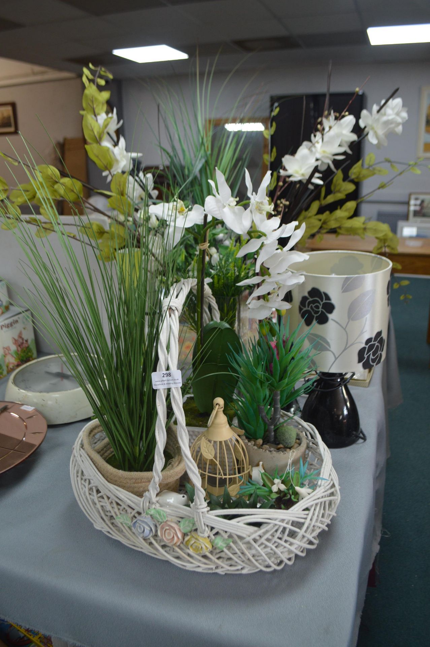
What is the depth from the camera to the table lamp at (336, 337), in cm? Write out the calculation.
Edges: (341, 250), (327, 446)
Physical span parallel to the image plane ≈ 35.3 cm
Apparent span = √((341 − 327)² + (446 − 250)²) = 196 px
Focal length ≈ 490 px
Distance from the camera = focal length × physical span ÷ apparent span = 490 × 35.3 ÷ 196 = 88.2 cm
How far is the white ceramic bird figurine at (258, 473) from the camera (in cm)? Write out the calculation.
Edges: (261, 461), (259, 485)
Physical span parallel to the image plane ≈ 3.4 cm
Apparent span = √((261 − 259)² + (485 − 461)²) = 24 px
Distance from the camera = focal length × physical span ÷ apparent span = 490 × 3.4 ÷ 24 = 69.4 cm
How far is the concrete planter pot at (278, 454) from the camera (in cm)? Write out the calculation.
Edges: (241, 438), (306, 438)
Physical span parallel to the image plane ≈ 9.8 cm
Apparent span = 306 − 241 = 65 px
Distance from the camera = focal length × physical span ÷ apparent span = 490 × 9.8 ÷ 65 = 73.9 cm
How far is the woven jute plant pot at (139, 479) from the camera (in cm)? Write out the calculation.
Edges: (83, 449), (180, 449)
Physical span parallel to the image plane ≈ 13.6 cm
Apparent span = 180 − 83 = 97 px
Distance from the camera = focal length × physical span ÷ apparent span = 490 × 13.6 ÷ 97 = 68.7 cm
